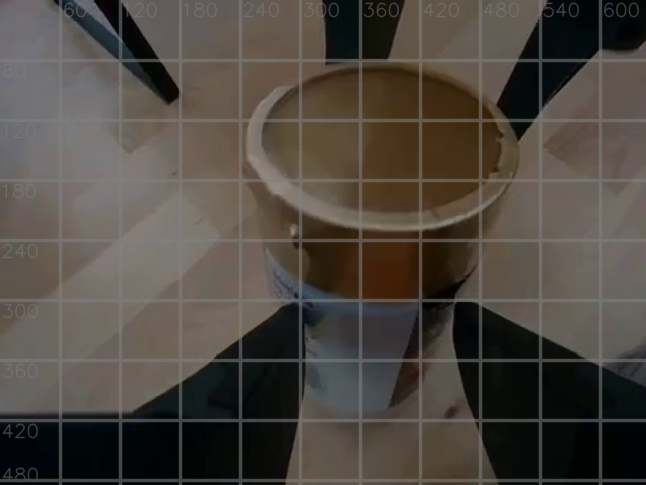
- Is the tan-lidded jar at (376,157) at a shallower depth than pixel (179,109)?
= Yes
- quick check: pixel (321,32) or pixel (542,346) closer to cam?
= pixel (542,346)
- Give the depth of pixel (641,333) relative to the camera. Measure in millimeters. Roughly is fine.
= 167
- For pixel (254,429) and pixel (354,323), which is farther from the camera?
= pixel (354,323)
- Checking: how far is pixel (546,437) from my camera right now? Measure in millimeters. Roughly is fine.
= 65
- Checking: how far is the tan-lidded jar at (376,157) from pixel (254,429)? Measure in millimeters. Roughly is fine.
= 52
